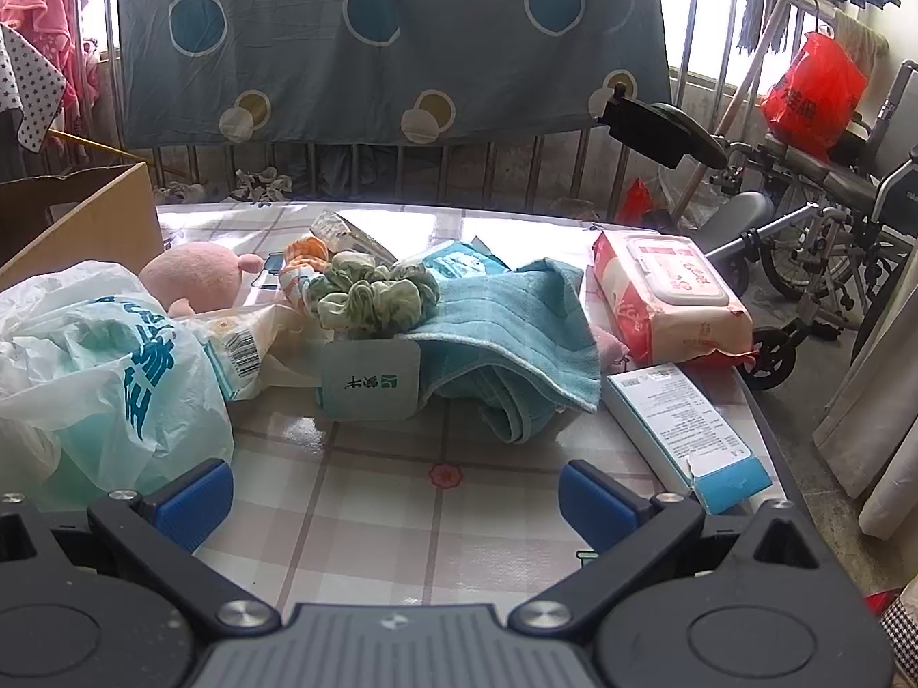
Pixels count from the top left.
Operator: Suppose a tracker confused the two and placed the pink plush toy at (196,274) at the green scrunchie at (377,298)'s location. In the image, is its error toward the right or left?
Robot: Right.
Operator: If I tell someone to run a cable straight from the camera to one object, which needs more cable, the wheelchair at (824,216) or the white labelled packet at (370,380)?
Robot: The wheelchair.
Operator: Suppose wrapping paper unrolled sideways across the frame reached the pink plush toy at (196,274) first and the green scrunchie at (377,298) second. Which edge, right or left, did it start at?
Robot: Left.
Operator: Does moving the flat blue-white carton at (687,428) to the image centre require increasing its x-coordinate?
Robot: No.
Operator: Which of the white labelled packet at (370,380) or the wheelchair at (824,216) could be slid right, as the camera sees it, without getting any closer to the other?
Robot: The wheelchair.
